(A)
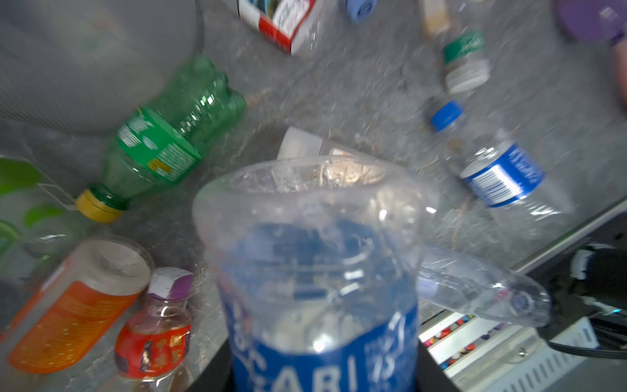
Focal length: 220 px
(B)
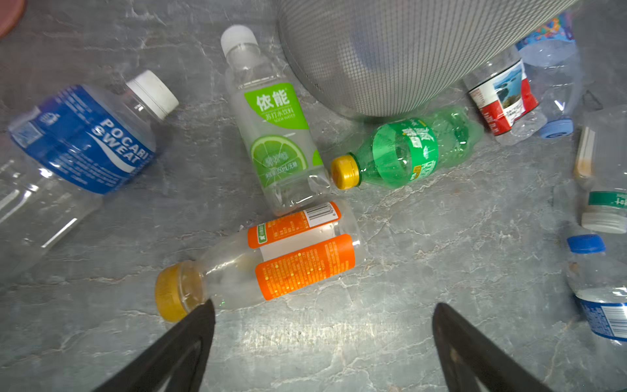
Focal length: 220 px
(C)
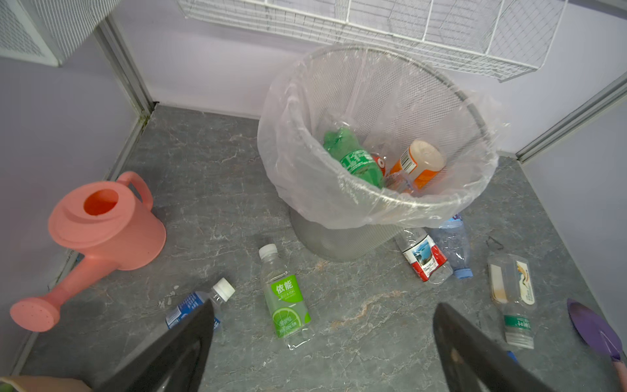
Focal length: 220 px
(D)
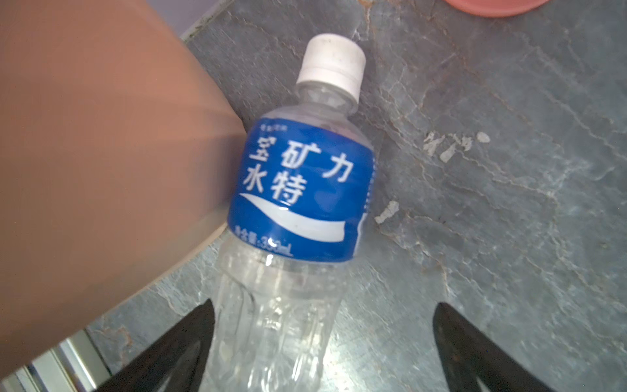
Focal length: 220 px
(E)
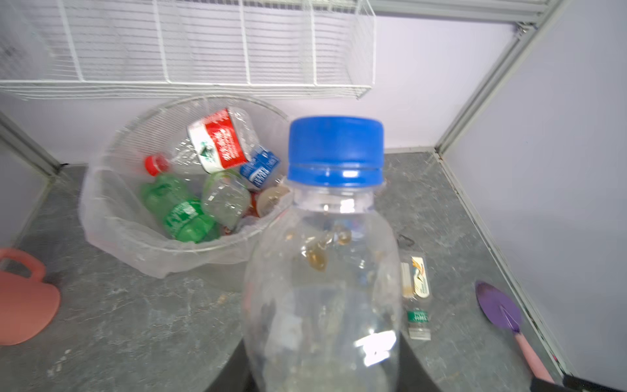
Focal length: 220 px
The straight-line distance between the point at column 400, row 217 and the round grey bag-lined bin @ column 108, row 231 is twenty-four inches.
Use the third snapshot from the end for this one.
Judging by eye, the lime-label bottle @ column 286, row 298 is fourteen inches from the camera.
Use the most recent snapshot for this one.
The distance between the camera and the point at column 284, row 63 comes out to twenty inches.
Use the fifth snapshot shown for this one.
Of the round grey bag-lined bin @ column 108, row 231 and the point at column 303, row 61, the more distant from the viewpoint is the point at column 303, row 61.
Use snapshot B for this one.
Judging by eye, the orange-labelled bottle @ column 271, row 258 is six inches from the camera.
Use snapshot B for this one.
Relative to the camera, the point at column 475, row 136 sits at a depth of nine inches.
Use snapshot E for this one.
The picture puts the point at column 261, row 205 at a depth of fourteen inches.
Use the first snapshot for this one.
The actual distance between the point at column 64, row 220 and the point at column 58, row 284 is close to two inches.
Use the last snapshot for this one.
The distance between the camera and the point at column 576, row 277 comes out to eighteen inches.
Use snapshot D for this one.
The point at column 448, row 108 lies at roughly five inches from the camera.
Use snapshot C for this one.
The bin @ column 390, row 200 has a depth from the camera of eight inches.
